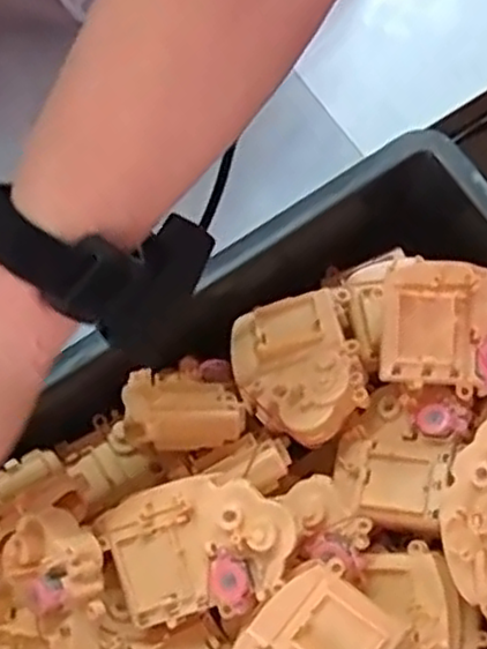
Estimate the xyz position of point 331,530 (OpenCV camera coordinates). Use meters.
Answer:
(0.048, 0.112, 0.415)

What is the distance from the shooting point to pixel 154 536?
0.404m

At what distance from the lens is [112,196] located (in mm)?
326

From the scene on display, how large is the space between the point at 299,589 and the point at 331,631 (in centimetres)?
2.7

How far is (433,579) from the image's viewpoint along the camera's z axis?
0.410 m

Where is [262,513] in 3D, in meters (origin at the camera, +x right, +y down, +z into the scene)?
(0.010, 0.097, 0.397)

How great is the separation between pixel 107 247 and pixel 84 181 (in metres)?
0.026

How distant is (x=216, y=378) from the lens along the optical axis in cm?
49.7

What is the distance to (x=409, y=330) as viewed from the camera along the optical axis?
445mm

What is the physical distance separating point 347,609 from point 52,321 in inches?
7.88

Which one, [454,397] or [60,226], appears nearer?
[60,226]

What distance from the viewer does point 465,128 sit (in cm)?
56.9

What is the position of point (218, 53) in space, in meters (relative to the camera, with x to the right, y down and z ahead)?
(-0.008, -0.098, 0.310)

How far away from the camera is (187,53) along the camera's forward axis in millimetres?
307

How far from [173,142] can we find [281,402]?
17.8 centimetres

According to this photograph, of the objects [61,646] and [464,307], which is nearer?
[61,646]

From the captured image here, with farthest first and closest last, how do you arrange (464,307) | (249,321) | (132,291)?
(249,321)
(464,307)
(132,291)

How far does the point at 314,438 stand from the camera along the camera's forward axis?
0.438 metres

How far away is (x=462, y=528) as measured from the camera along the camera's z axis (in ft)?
1.323

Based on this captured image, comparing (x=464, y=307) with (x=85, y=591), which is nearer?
(x=85, y=591)

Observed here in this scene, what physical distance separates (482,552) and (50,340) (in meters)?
0.241

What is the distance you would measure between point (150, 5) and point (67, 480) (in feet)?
0.849

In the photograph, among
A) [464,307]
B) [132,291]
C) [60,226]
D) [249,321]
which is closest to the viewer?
[60,226]
